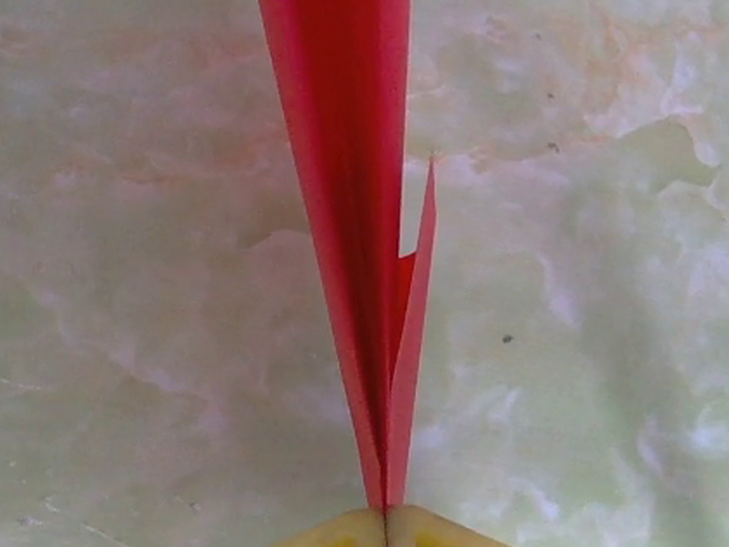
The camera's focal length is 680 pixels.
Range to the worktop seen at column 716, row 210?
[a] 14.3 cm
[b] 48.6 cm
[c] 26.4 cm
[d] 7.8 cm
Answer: c
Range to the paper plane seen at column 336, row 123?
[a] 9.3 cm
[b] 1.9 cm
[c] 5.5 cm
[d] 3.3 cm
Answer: a
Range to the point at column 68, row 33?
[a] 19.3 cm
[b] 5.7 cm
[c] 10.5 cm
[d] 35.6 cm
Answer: a
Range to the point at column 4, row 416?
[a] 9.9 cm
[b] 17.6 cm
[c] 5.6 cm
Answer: b
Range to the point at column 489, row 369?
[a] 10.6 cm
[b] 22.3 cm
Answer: b
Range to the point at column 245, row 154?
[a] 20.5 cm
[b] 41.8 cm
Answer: a
